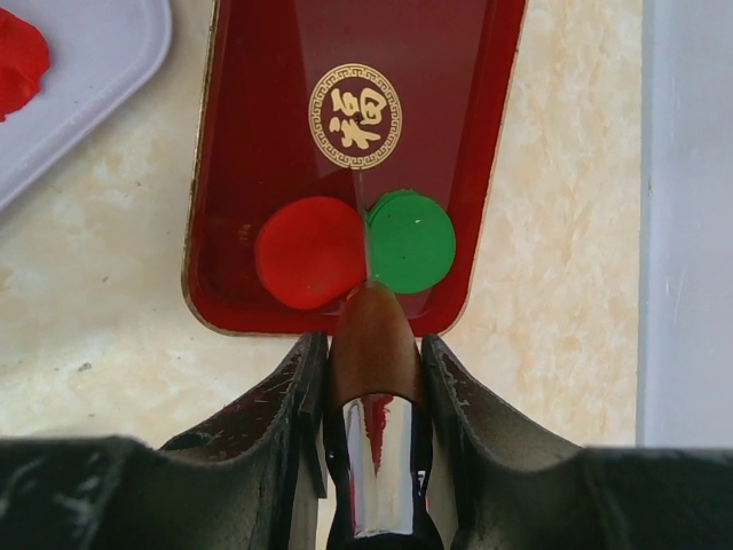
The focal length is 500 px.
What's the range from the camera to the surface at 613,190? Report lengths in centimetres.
37.1

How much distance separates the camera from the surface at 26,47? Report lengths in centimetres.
19.8

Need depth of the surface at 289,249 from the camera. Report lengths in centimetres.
26.6

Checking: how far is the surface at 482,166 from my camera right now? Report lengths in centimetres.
31.4

